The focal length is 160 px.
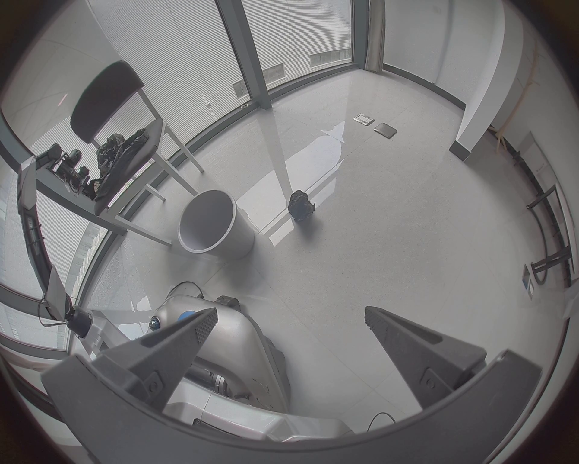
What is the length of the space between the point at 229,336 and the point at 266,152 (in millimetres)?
898

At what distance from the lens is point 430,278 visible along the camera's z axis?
49.6 cm

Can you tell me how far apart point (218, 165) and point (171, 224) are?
1.503 ft

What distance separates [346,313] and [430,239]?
0.496m

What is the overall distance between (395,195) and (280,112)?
99.5 cm

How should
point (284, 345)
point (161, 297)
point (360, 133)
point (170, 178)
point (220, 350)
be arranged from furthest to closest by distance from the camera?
1. point (170, 178)
2. point (360, 133)
3. point (161, 297)
4. point (284, 345)
5. point (220, 350)

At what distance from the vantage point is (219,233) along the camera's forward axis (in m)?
0.674

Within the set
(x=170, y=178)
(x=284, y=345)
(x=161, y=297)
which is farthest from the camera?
(x=170, y=178)

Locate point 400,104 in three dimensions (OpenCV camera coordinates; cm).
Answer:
(93.7, -107.2, 90.9)

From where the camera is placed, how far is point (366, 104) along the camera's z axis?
3.069 ft

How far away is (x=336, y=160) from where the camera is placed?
0.765m

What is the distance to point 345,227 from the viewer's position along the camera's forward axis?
2.078ft

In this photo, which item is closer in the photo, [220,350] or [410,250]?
[220,350]

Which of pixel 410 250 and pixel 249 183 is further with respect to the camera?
pixel 249 183

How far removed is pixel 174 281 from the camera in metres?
0.664

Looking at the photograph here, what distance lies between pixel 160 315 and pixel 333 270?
61.8 cm

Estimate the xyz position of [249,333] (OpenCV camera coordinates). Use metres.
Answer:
(-0.098, 0.255, 0.343)

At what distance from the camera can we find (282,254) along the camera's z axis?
0.636 m

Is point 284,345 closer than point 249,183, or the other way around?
point 284,345

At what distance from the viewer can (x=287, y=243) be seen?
64.9cm

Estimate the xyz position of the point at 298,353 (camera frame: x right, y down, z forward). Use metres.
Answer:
(0.036, 0.452, 0.491)

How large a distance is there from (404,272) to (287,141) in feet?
3.019

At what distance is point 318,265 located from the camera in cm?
59.7
